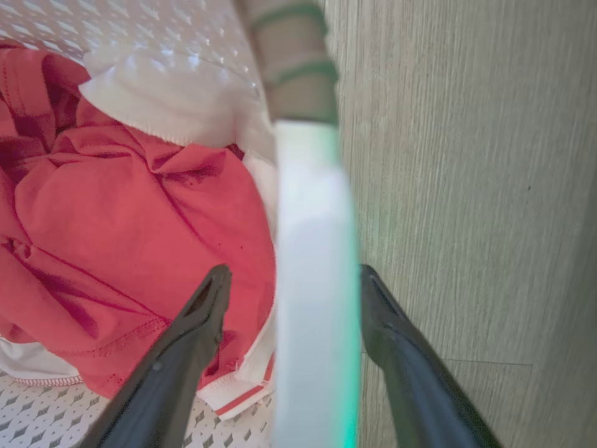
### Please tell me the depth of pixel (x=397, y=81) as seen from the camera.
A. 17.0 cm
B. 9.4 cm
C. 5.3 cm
A

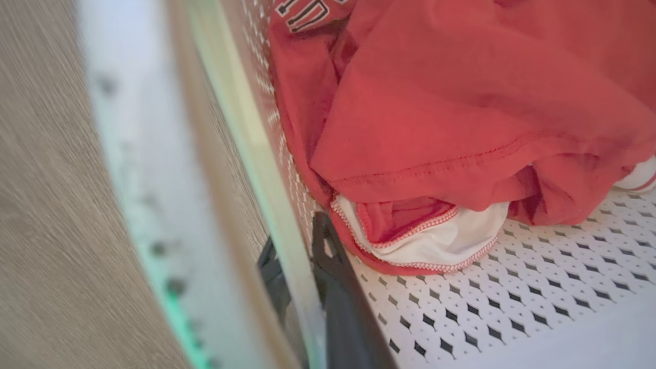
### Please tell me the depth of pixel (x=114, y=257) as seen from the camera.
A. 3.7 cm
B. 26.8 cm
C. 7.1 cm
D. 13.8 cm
B

